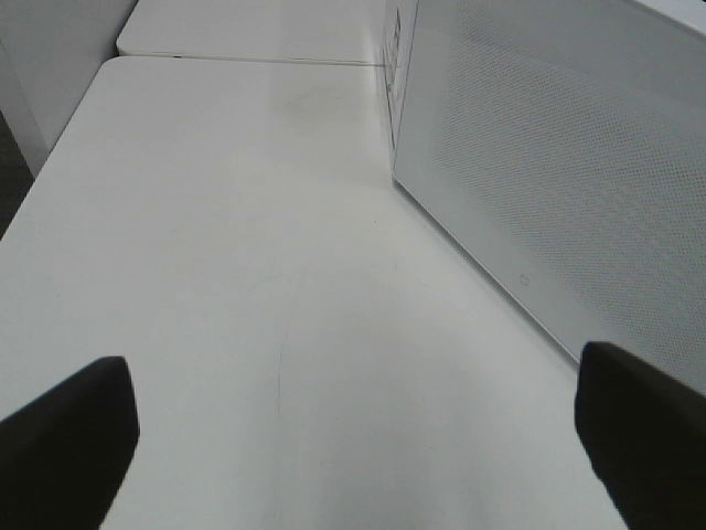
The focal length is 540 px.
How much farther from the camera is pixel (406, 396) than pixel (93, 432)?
About 282mm.

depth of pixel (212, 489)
About 335mm.

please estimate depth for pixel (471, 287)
About 458mm.

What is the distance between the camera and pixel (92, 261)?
About 454mm.

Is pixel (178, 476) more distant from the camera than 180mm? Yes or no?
Yes.

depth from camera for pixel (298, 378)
About 390mm.

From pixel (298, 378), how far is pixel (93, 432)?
About 294mm.

